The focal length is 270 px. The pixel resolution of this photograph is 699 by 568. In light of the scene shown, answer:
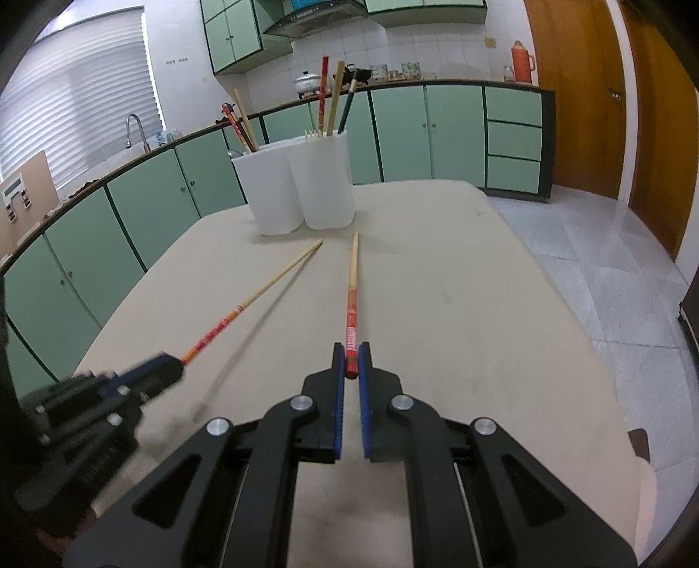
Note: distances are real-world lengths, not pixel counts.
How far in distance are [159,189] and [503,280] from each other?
165.4 cm

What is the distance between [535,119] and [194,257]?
5.872 ft

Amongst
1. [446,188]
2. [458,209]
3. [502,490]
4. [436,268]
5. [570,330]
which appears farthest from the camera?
[446,188]

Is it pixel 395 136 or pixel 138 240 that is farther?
pixel 395 136

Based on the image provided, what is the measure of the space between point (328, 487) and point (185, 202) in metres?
1.703

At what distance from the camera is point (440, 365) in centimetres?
17.0

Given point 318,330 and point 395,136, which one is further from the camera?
point 395,136

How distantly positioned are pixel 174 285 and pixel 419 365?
33.5 centimetres

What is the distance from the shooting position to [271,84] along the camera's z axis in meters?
2.018

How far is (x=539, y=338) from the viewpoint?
0.164 meters

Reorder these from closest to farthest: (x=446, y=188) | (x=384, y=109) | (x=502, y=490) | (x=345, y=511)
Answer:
(x=502, y=490)
(x=345, y=511)
(x=446, y=188)
(x=384, y=109)

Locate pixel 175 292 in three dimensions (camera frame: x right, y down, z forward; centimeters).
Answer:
(-23.6, 0.8, 30.6)

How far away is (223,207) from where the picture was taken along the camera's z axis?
5.401 feet

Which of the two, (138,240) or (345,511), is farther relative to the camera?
(138,240)

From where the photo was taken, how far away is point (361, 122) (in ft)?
5.171

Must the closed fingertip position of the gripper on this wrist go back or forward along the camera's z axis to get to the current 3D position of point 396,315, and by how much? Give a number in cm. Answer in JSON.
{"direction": "forward", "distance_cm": 8.4}

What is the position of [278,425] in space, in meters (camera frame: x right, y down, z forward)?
(-0.019, 0.037, 0.063)

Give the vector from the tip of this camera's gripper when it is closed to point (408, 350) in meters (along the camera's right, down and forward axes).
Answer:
(0.040, 0.009, 0.056)

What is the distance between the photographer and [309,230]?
14.18 inches

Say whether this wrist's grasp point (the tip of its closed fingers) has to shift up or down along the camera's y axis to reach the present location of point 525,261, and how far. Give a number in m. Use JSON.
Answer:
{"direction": "up", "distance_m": 0.062}

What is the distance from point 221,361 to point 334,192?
232mm

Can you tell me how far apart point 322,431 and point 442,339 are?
141 mm

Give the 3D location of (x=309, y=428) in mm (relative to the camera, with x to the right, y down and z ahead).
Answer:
(-12, 40, 68)

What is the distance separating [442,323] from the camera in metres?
0.198

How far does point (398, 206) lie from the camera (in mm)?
373

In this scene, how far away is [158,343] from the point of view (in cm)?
23.1

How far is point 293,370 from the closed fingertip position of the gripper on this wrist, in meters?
0.077
